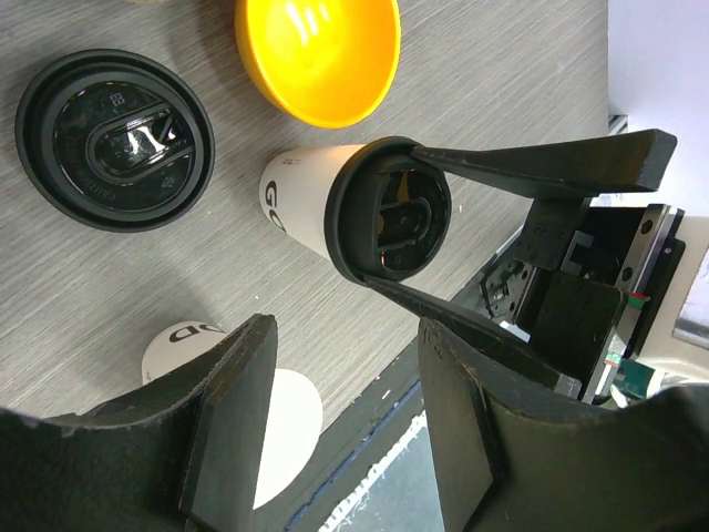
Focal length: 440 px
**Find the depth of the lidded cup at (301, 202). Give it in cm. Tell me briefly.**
25.9 centimeters or so.

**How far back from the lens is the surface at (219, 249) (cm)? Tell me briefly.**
About 31.1 centimeters from the camera.

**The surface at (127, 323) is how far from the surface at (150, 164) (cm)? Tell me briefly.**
Looks like 12.1 centimeters.

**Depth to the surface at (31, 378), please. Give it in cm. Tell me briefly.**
Close to 25.6 centimeters.

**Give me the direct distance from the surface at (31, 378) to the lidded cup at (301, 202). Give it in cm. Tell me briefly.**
Approximately 19.2 centimeters.

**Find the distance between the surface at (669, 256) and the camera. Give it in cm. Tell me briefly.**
Looks like 17.1 centimeters.

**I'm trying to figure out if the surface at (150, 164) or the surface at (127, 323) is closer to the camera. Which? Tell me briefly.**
The surface at (150, 164) is closest.

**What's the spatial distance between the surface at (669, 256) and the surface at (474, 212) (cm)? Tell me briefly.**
Close to 33.3 centimeters.

